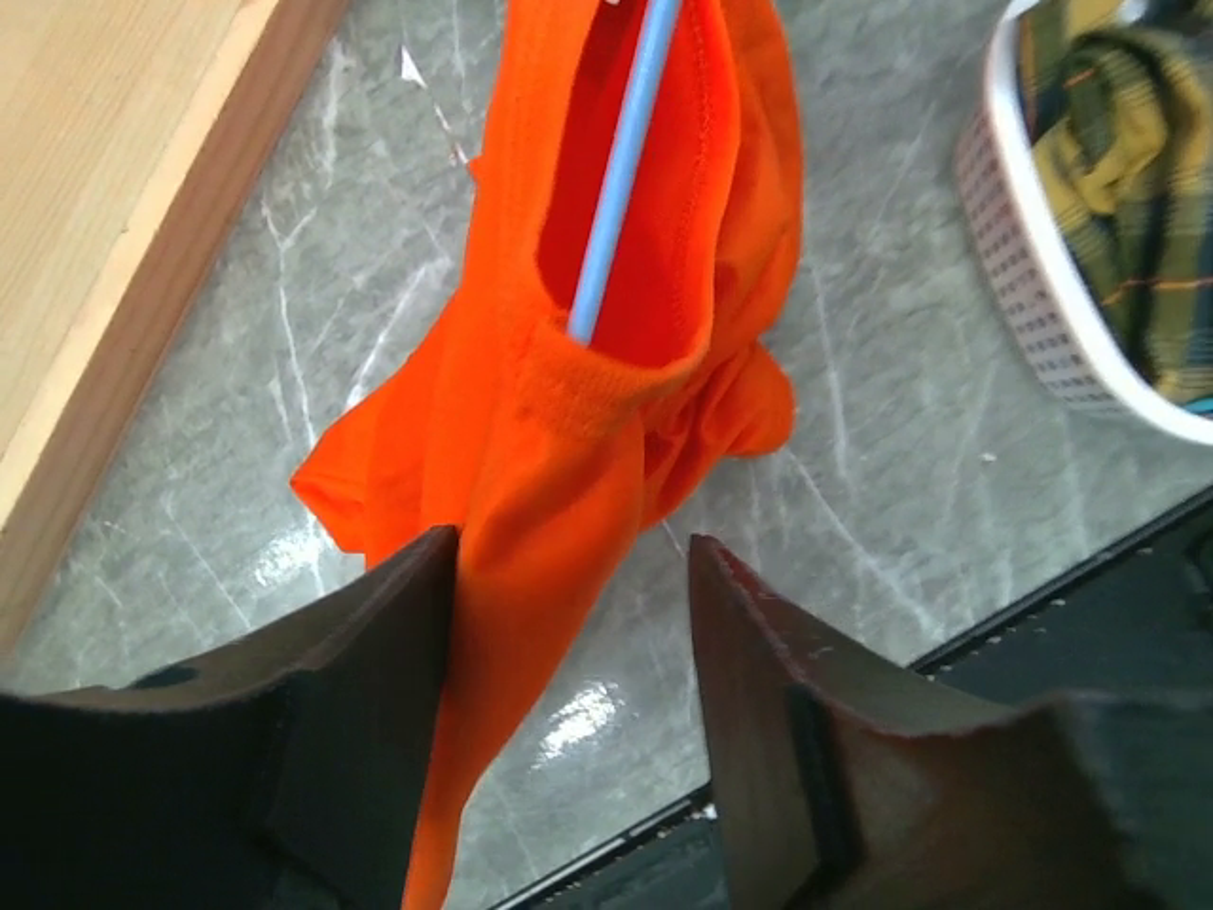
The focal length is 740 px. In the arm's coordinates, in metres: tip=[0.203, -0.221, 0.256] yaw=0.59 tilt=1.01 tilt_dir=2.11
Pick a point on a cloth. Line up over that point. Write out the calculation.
Cloth: at (1119, 93)
Spot straight below the gripper: (574, 547)
Error right in the image ≈ 0.245 m
Error up in the image ≈ 0.206 m
Image right, in the arm's axes = (cos(yaw), sin(yaw)) = (cos(0.59), sin(0.59)) = (0.831, 0.556)
Image up, in the arm's axes = (-sin(yaw), cos(yaw)) = (-0.556, 0.831)
Move = error right × image right + error up × image up = 0.245 × (0.831, 0.556) + 0.206 × (-0.556, 0.831) = (0.089, 0.307) m
Target = tip + move = (0.203, -0.221) + (0.089, 0.307) = (0.292, 0.086) m
Distance to move = √(0.089² + 0.307²) = 0.320 m
Lined up before the move (within 0.02 m)? 0.320 ≥ 0.02, so no
